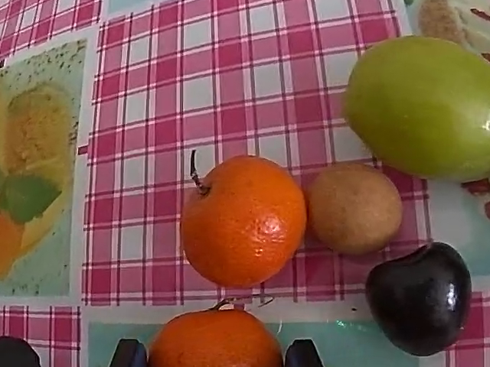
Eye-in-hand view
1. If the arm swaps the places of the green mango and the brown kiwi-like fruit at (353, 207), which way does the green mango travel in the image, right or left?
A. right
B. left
B
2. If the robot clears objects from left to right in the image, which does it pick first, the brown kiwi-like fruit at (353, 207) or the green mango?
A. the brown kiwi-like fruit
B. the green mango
A
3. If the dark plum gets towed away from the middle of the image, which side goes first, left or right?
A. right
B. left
A
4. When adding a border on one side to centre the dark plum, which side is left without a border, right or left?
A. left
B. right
A
